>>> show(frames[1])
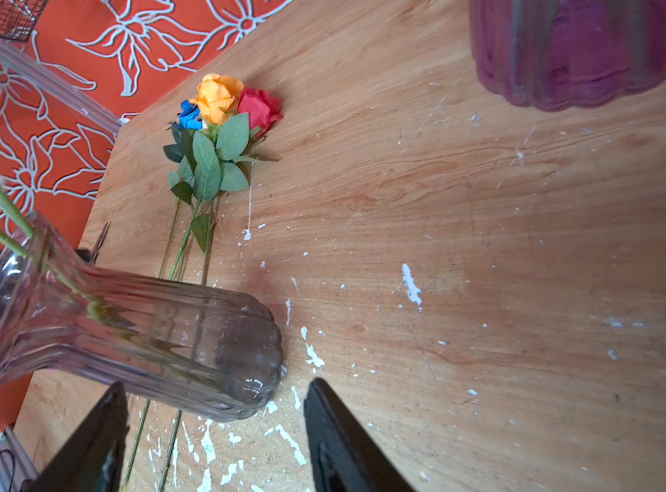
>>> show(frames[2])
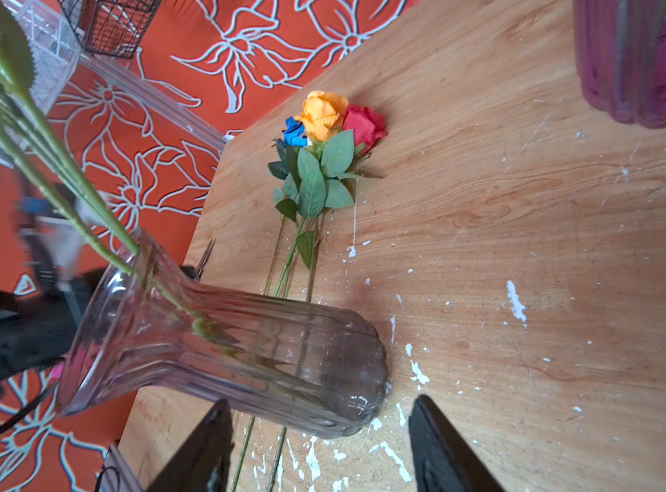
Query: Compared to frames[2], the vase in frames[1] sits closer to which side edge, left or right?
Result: left
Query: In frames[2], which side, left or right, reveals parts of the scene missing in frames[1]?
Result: left
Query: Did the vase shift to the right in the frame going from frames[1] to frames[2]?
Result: yes
